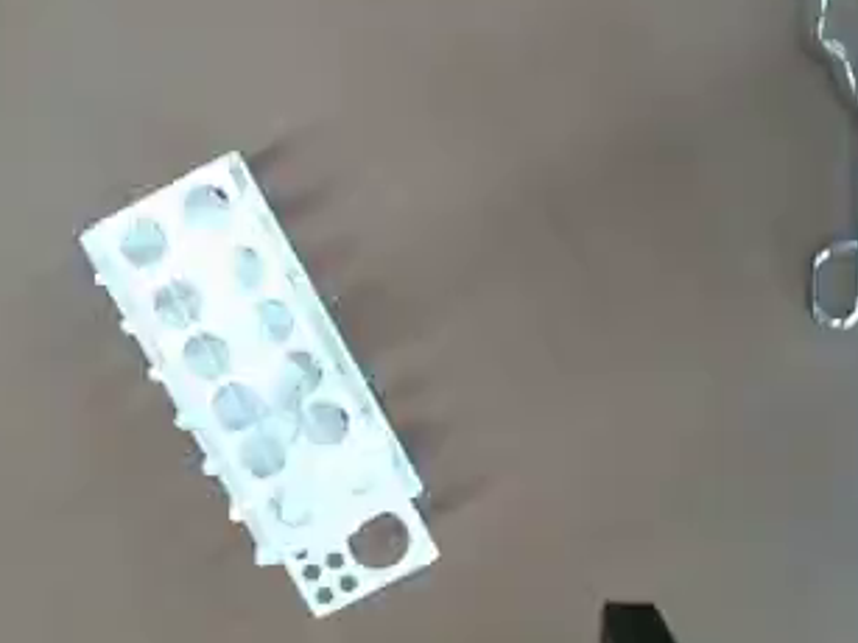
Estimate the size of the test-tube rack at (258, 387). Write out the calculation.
Physical span: about 21.9 cm
Edges: (156, 192), (377, 587)
Span in pixels = sqrt((377 - 156)^2 + (587 - 192)^2) = 453 px
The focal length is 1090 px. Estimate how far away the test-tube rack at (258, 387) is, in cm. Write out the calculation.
Depth = focal length * physical span / span in pixels = 1090 * 21.9 / 453 = 52.7 cm
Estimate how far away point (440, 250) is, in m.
0.606
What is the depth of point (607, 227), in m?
0.606
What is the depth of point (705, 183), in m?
0.603
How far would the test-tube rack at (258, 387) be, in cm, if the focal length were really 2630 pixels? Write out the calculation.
Depth = focal length * physical span / span in pixels = 2630 * 21.9 / 453 = 127.1 cm
